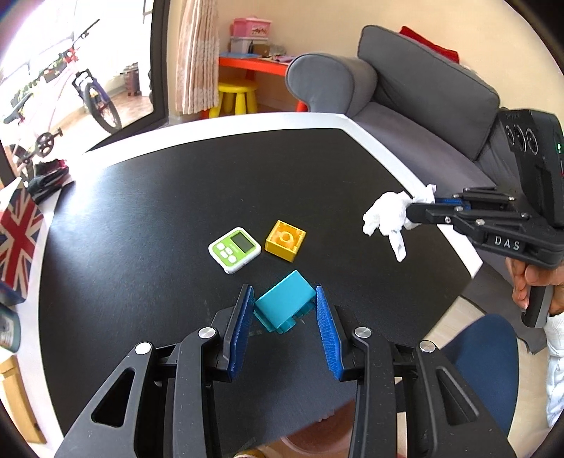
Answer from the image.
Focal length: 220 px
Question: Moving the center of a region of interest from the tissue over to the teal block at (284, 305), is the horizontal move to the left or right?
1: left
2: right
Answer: 1

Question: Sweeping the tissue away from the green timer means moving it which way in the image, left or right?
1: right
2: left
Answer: 1

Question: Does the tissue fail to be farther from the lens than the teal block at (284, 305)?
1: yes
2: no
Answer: 2

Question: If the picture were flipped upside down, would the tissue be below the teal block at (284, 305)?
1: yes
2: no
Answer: 1

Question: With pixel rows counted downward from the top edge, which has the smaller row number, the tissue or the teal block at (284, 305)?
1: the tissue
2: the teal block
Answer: 1

